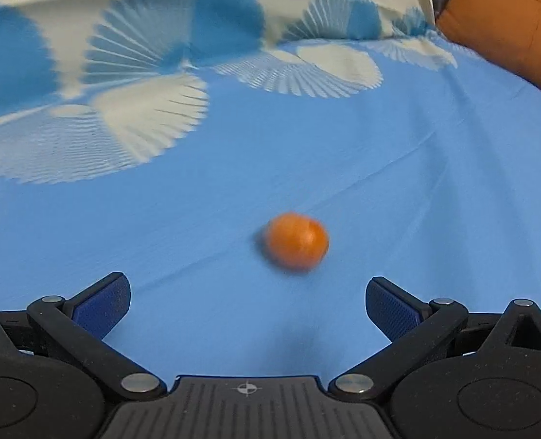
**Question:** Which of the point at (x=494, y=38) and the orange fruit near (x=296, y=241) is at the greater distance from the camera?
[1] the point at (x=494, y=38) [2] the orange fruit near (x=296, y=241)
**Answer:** 1

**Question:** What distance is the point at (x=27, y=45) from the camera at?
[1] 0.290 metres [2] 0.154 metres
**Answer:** 1

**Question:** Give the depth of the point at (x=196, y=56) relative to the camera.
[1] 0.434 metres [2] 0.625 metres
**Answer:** 1

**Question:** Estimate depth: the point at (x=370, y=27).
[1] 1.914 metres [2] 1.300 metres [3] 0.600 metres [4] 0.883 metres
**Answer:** 3

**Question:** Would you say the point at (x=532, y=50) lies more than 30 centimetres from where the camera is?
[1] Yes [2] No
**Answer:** 1

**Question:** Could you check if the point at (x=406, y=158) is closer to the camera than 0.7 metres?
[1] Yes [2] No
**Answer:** 1

